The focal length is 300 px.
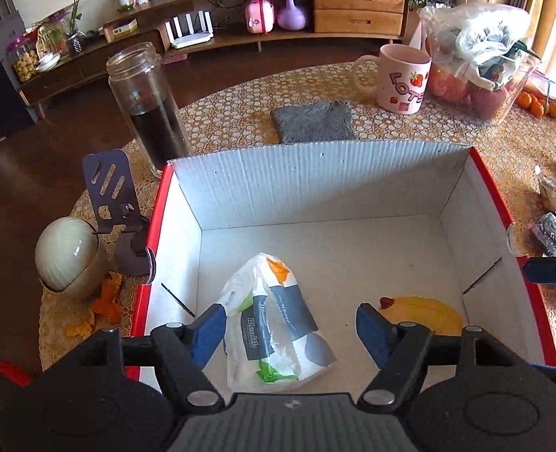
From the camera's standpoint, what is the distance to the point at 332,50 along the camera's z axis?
1519mm

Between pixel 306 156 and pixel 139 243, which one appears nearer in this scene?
pixel 306 156

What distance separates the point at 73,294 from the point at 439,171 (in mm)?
382

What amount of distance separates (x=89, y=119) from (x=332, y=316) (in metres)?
1.797

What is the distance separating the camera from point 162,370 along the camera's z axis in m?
0.073

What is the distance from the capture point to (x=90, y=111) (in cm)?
148.2

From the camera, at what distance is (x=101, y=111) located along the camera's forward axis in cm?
145.5

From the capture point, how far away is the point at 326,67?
0.520 metres

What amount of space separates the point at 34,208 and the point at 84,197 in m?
1.176

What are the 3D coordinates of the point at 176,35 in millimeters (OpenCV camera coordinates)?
(-606, -1117, 1441)

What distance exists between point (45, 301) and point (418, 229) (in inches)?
18.05

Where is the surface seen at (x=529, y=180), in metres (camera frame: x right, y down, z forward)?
(0.379, -0.074, 0.333)

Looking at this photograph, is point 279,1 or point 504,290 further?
point 279,1

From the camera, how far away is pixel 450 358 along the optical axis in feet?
0.258

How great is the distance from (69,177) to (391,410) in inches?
61.78

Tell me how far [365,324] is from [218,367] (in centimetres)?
17.6

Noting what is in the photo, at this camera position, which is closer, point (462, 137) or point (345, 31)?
point (462, 137)

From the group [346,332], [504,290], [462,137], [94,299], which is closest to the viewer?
[504,290]

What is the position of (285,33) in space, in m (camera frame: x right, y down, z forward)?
(0.029, -1.045, 1.394)

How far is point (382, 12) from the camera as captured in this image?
1.237 metres

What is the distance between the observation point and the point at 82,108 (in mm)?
1522

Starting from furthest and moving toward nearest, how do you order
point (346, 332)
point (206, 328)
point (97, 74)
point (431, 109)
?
point (97, 74) → point (431, 109) → point (346, 332) → point (206, 328)

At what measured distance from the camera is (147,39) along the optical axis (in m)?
1.320
